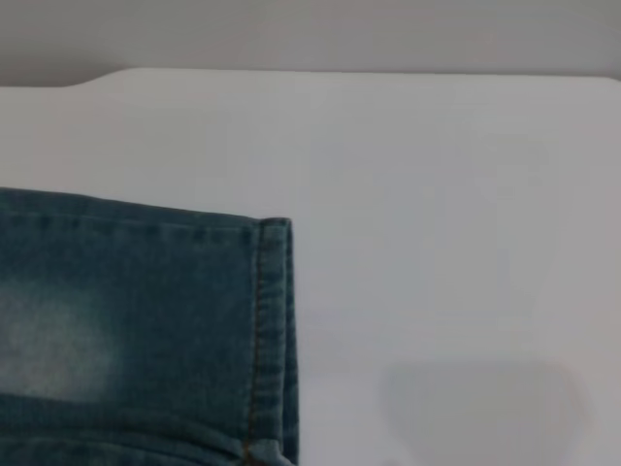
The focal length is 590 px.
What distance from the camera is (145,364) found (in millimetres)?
303

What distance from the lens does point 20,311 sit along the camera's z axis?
1.039 feet

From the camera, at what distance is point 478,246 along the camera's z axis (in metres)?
0.365

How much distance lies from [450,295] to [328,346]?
0.080 metres

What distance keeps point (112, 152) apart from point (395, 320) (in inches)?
8.48

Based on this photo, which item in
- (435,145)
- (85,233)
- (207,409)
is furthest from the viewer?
(435,145)

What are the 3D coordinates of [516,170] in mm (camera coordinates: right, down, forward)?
(137, -44, 406)

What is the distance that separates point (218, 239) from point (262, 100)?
0.130 metres

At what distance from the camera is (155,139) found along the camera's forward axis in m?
0.401

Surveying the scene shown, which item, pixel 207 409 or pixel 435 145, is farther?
pixel 435 145

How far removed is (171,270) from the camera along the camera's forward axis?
1.106 feet

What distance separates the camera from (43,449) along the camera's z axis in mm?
256

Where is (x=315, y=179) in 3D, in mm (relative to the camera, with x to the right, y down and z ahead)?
(-1, -37, 389)

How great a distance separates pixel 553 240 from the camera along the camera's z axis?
1.220ft

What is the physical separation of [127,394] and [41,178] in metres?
0.162

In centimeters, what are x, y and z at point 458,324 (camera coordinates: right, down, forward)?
(7.9, 5.1, 33.1)

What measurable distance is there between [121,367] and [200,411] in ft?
0.157

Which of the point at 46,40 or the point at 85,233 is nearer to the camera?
the point at 85,233

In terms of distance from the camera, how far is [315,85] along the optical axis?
0.445 meters

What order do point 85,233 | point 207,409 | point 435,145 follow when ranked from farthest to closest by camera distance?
point 435,145 → point 85,233 → point 207,409

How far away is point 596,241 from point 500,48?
161 millimetres

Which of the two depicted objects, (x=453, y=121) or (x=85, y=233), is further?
(x=453, y=121)

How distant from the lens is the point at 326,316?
329 millimetres
